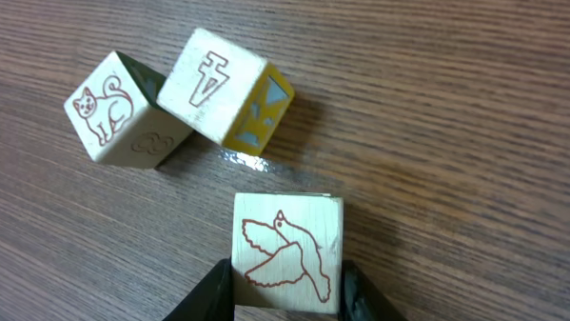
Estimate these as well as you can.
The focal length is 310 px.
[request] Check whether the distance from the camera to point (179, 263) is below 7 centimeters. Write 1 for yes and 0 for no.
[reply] 0
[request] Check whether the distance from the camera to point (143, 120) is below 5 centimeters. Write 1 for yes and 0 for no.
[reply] 0
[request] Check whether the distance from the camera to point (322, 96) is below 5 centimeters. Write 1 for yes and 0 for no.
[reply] 0
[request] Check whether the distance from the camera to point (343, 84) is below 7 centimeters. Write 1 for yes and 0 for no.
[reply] 0
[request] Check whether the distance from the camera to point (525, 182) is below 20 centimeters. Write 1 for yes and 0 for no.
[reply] 1
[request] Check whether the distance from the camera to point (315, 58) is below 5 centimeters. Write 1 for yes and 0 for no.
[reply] 0
